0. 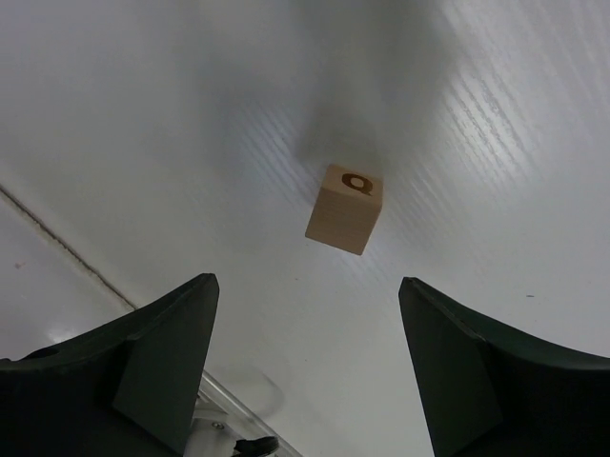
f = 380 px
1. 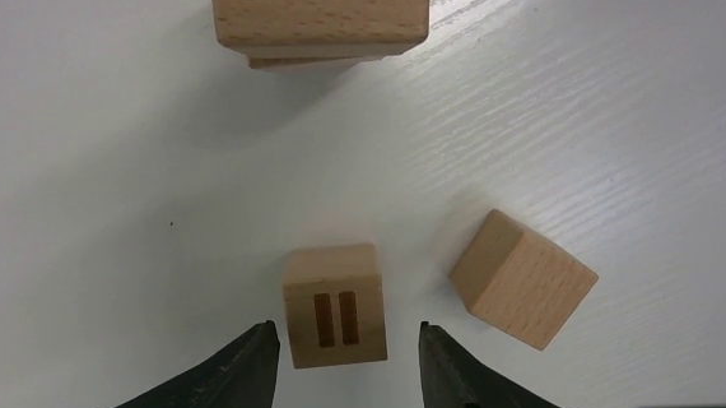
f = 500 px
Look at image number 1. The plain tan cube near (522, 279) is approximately 4.0 cm in width.
